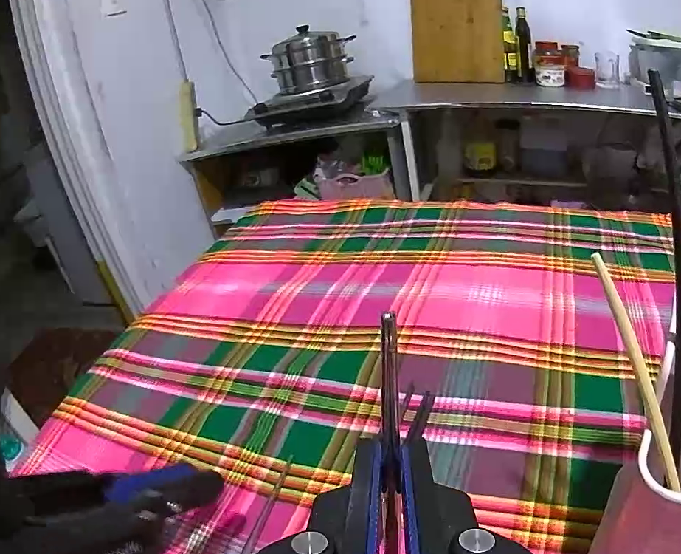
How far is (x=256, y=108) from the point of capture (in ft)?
4.299

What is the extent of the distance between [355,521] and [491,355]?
27.4cm

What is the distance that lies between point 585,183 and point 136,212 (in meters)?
1.419

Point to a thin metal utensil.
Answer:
[389, 360]

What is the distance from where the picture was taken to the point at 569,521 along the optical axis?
20.7cm

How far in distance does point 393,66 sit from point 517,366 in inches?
57.77

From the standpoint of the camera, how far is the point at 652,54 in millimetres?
1025

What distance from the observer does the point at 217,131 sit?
1.550 metres

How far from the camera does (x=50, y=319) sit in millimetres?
2139

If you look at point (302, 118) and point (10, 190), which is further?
point (10, 190)

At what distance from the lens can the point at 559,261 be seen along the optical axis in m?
0.429

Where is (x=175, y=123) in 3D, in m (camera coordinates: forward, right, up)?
(1.367, -0.540, 0.510)

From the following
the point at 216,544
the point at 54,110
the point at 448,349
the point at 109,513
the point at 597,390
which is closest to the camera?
the point at 109,513

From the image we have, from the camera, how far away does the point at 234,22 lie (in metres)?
1.593

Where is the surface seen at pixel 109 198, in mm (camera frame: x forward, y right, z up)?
(1231, -693, 252)

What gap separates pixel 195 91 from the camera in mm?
1437

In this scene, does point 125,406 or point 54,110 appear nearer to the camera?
point 125,406

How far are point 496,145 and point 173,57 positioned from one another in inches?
43.72
